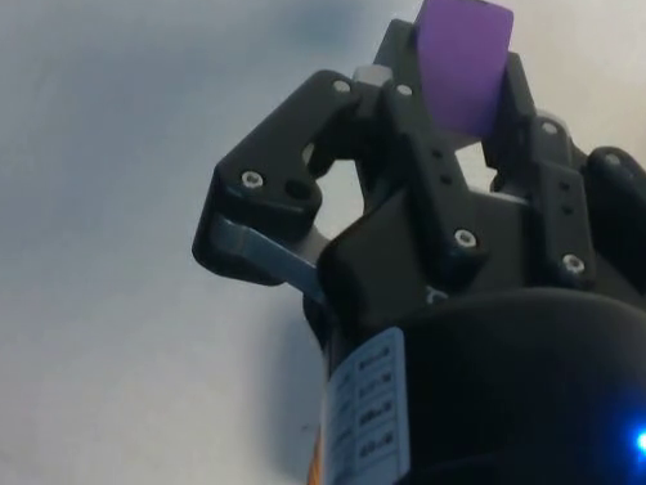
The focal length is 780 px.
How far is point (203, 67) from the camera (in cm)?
33.6
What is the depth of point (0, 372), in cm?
46.0
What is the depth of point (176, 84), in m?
0.341
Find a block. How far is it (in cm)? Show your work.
Pixel: (463, 58)
Endpoints: (417, 56), (503, 72)
Span in the image = sqrt((503 - 417)^2 + (72 - 56)^2) = 87 px
True span: about 2.4 cm
Depth = focal length * true span / span in the image = 780 * 2.4 / 87 = 21.5 cm
